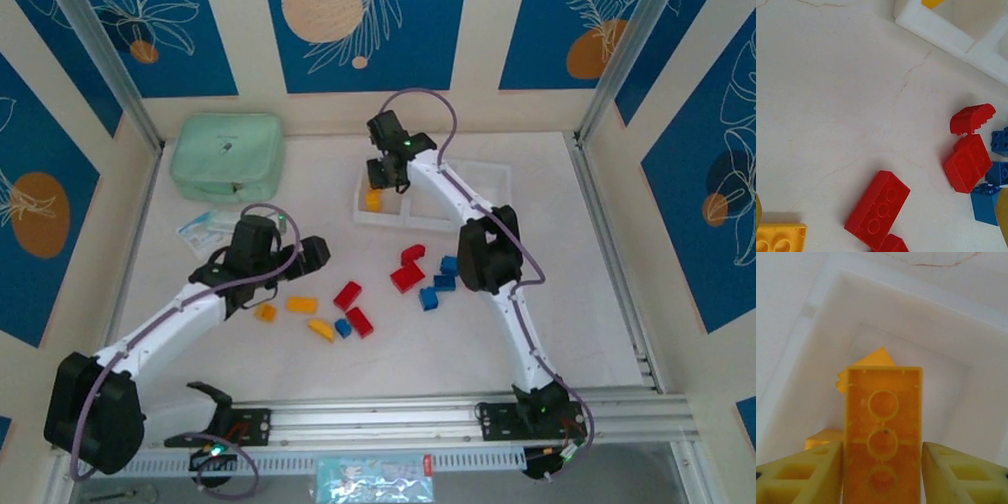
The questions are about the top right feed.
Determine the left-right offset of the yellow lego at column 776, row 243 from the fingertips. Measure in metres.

It's 0.073 metres to the left.

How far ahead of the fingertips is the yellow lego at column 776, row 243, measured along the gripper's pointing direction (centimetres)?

4.4 centimetres in the pointing direction.

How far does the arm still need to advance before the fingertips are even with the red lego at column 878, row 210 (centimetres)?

Around 8.4 centimetres forward.

